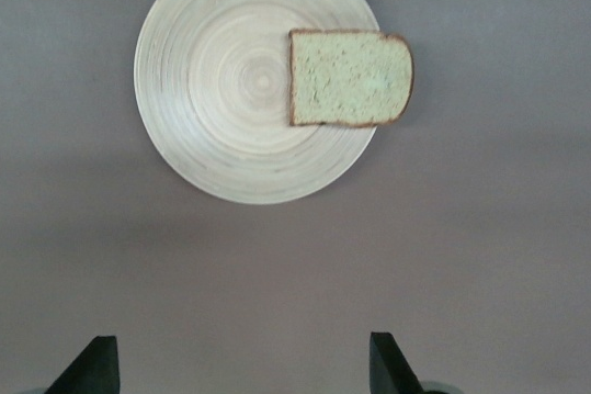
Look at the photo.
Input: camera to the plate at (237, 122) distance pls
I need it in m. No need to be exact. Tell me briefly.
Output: I'd say 0.54 metres.
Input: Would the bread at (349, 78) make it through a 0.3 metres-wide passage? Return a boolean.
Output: true
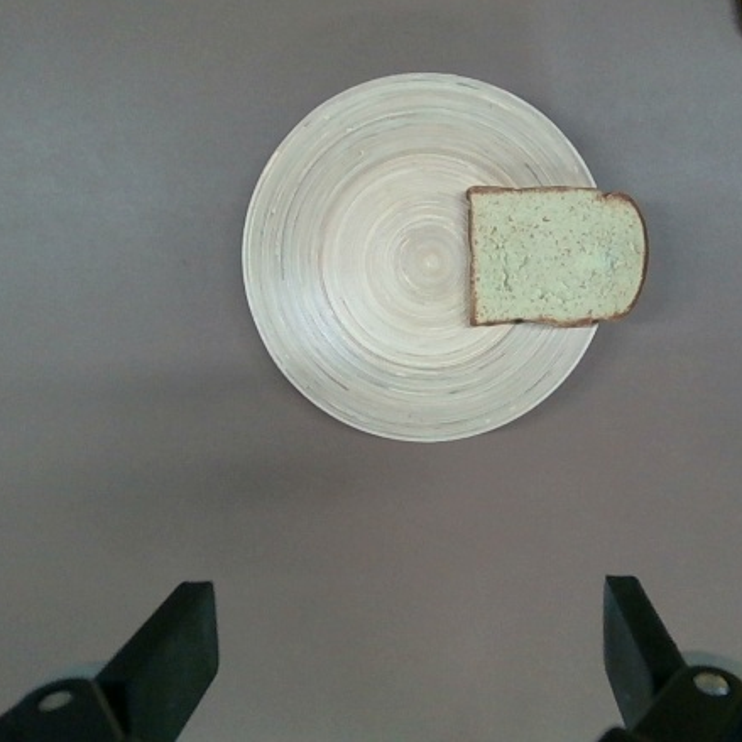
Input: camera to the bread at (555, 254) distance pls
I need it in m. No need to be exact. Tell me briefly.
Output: I'd say 0.52 metres.
